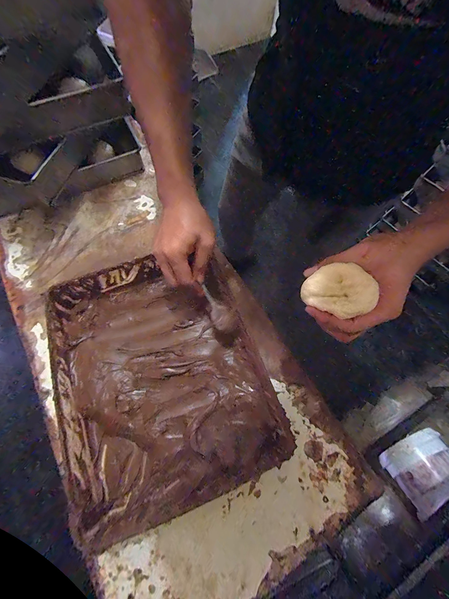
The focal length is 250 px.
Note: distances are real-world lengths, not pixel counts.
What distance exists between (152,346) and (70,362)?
0.126m

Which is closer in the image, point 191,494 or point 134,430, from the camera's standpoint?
point 191,494

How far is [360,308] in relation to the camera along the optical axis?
0.242 m

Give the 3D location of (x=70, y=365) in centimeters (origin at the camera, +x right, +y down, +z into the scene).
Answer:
(-23.8, 10.2, 38.6)

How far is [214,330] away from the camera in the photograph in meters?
0.410

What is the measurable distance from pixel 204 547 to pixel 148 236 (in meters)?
0.506

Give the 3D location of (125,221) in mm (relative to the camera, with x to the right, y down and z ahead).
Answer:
(-213, -166, 534)

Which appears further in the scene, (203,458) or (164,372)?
(164,372)

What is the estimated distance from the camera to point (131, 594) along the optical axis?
0.310 m

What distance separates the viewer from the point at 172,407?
0.368 meters

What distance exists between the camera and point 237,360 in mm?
391

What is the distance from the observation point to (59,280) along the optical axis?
0.479 m

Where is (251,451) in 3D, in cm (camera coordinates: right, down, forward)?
(3.7, 20.3, 33.4)

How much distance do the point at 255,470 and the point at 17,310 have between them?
1.572 ft

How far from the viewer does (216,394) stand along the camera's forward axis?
14.71 inches

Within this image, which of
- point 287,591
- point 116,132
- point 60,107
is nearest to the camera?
point 287,591

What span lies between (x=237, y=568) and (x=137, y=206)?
2.071ft

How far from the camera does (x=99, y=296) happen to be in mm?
452

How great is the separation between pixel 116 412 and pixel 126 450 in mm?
58

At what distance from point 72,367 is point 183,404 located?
0.597 feet

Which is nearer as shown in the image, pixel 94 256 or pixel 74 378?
pixel 74 378

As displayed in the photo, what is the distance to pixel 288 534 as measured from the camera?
338 millimetres

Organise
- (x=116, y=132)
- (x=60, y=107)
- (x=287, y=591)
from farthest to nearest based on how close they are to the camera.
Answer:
1. (x=116, y=132)
2. (x=60, y=107)
3. (x=287, y=591)
